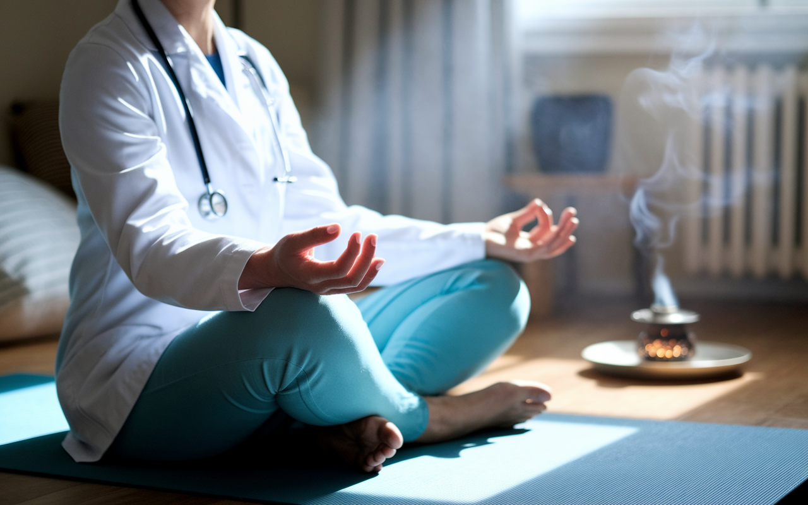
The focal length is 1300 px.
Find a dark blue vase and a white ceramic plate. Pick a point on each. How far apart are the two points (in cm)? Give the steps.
Dark blue vase: at (572, 132), depth ≈ 326.0 cm
White ceramic plate: at (665, 369), depth ≈ 218.3 cm
Difference in the image plane ≈ 49.7 cm
Depth difference = 326.0 − 218.3 = 107.7 cm
Straight-line distance = √(difference in the image plane² + depth difference²) = √(49.7² + 107.7²) = 118.6 cm
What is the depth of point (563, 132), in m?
3.258
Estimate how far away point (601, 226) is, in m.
3.369
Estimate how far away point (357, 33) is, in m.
3.461
